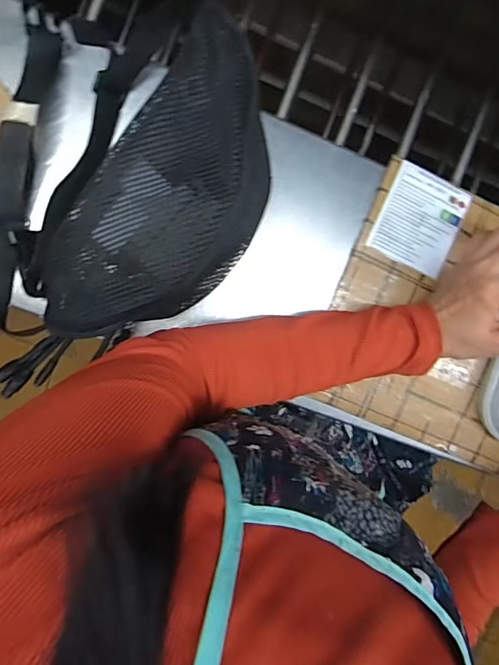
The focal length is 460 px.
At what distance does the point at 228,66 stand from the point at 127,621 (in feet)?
1.059

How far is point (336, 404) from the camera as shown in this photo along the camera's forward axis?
0.436m

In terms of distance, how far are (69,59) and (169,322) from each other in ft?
0.768

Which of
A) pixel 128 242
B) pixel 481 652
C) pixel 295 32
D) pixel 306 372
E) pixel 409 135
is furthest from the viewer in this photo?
pixel 481 652

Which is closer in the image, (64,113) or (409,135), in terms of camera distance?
(64,113)

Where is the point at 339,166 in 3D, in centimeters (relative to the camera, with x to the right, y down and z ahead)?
(8.1, -14.9, 41.6)

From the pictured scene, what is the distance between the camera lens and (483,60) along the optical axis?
2.823 ft

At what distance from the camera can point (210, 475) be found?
0.223m

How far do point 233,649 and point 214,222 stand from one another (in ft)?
0.817

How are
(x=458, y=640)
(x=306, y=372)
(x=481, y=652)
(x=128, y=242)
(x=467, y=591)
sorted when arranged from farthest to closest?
(x=481, y=652) → (x=467, y=591) → (x=306, y=372) → (x=128, y=242) → (x=458, y=640)

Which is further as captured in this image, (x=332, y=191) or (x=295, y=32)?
(x=295, y=32)

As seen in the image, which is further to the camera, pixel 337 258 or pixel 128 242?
pixel 337 258

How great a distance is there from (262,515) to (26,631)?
10.7 centimetres

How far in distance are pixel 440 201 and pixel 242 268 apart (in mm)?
193

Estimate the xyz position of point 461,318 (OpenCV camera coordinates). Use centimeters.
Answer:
(16.8, -1.1, 36.7)

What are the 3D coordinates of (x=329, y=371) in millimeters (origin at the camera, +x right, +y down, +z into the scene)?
(65, 32, 377)

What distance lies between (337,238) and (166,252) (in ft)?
0.578

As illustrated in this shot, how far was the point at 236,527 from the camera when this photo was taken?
0.658ft

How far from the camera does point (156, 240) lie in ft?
1.084

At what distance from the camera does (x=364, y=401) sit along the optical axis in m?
0.439

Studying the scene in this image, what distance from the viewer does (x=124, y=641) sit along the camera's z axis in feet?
0.435

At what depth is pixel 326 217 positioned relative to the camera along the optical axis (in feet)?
1.397

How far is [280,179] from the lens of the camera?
1.365 feet
